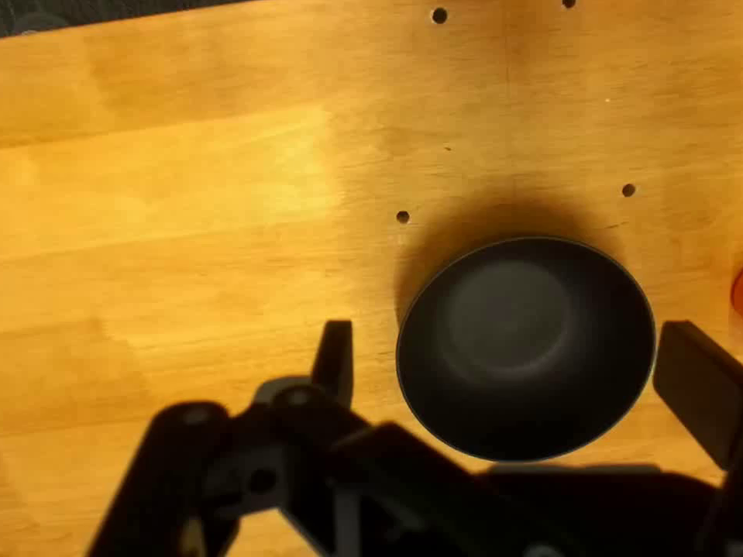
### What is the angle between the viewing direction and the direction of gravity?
22°.

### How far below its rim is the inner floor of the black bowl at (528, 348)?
2.3 inches.

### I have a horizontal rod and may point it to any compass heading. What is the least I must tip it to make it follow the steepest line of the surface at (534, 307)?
0°.

